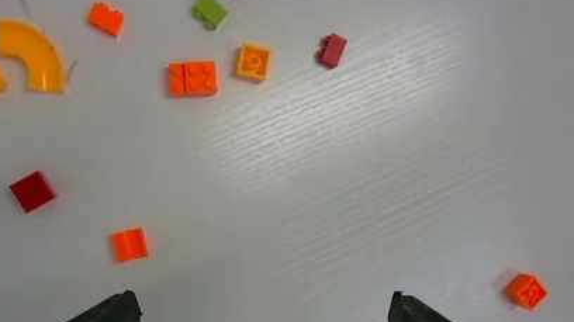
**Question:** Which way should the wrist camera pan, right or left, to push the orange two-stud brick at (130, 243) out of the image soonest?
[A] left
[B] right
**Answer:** [B] right

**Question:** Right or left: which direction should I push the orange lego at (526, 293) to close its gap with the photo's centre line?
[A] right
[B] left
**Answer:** [B] left

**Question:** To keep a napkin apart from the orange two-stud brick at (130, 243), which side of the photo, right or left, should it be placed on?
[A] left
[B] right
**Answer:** [B] right

